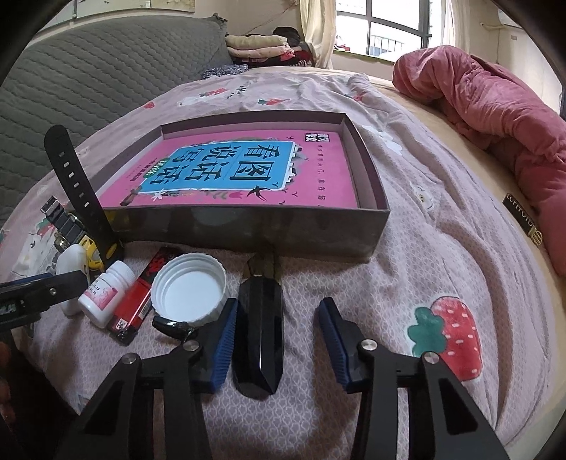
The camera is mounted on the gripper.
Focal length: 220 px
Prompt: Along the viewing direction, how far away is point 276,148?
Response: 235 mm.

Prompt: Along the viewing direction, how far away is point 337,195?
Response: 164 mm.

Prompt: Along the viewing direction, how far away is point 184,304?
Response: 120 mm.

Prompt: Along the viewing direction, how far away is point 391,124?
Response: 322 mm.

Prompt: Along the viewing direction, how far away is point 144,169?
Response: 231 mm.

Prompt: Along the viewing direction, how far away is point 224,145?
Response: 248 mm.

